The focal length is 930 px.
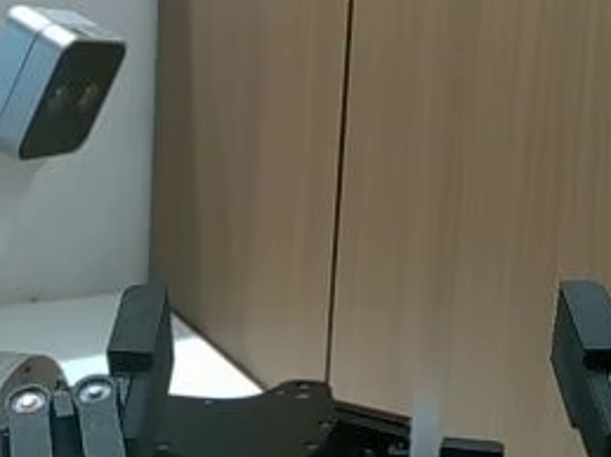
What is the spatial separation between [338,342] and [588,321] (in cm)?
53.3

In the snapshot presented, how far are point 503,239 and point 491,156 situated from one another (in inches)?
1.86

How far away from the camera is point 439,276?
0.583m

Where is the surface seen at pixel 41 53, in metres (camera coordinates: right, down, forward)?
(-0.076, -0.051, 0.262)

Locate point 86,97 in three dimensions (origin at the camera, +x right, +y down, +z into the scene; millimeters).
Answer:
(-69, -41, 288)

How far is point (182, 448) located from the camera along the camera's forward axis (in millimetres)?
273

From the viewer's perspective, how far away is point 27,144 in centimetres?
27.2

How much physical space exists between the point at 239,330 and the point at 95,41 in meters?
0.588

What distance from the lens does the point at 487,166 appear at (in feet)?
1.754

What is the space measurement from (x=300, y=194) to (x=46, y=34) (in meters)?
0.472

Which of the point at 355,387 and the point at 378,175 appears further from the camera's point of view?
the point at 355,387

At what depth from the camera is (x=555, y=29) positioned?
477 millimetres

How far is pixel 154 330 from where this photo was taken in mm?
168

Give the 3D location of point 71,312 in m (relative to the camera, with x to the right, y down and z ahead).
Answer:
(-0.236, 0.083, 0.954)

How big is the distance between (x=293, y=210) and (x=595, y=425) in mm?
582

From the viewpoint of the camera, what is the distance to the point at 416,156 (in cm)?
59.2

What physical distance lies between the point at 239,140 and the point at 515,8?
0.358 meters

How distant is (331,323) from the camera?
0.706 m

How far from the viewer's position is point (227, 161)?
2.730 feet
